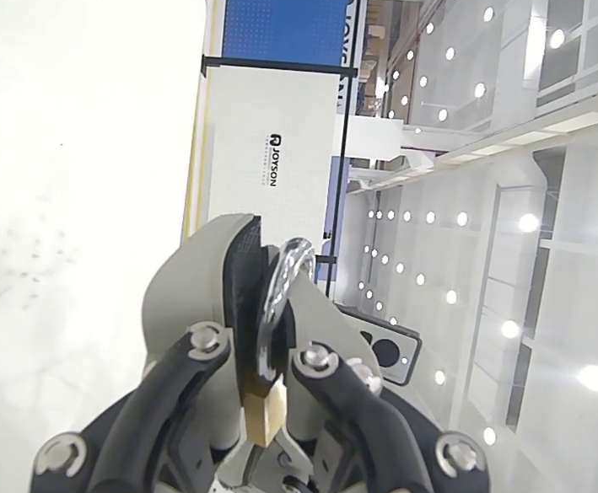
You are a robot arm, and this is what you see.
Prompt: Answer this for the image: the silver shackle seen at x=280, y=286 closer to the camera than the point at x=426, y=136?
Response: yes

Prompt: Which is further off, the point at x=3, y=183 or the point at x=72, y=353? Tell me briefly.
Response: The point at x=72, y=353 is further away.

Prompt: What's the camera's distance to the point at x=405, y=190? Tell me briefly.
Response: That's 7.42 meters.

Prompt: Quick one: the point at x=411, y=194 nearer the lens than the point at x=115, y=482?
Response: no

